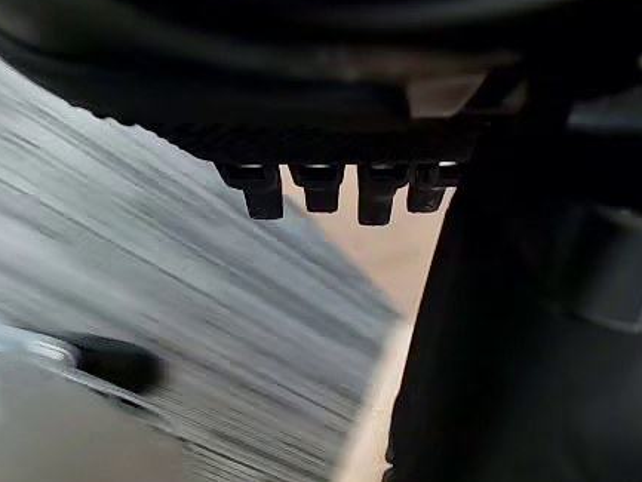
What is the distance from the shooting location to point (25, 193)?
0.555 m

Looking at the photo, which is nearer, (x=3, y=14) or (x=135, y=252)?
(x=3, y=14)

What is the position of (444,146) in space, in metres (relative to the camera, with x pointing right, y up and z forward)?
(0.020, 0.015, 0.073)

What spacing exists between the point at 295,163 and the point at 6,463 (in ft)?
0.358

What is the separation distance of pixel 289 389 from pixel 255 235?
0.242m

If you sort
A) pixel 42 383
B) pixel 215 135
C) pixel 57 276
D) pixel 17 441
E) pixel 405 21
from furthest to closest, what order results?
pixel 57 276, pixel 42 383, pixel 17 441, pixel 215 135, pixel 405 21

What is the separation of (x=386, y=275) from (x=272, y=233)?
19.4 centimetres

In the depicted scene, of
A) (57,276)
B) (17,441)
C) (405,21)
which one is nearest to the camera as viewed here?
(405,21)

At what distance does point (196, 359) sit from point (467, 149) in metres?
0.600

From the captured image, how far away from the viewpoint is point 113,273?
0.583 meters

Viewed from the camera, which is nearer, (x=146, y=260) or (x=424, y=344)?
(x=424, y=344)

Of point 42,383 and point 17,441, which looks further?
point 42,383

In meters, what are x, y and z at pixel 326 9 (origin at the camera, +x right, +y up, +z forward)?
(0.001, 0.022, 0.044)

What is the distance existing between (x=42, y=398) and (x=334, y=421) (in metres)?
0.605

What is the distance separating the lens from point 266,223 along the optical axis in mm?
688

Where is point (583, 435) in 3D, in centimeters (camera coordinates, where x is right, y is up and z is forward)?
(2.9, -2.1, 4.5)

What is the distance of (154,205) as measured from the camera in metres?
0.620

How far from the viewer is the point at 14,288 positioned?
534mm

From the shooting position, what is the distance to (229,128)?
70 mm

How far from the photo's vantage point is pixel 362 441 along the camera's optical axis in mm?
640

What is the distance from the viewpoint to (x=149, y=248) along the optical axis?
606mm

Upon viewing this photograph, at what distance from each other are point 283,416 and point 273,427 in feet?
0.075

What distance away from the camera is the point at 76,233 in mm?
571
